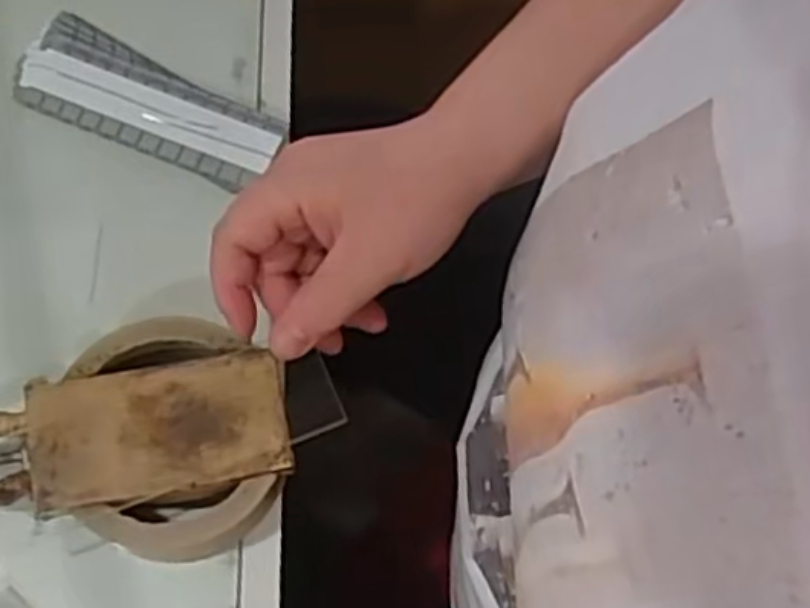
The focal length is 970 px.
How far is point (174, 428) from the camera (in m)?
0.38
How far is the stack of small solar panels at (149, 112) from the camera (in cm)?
48.4
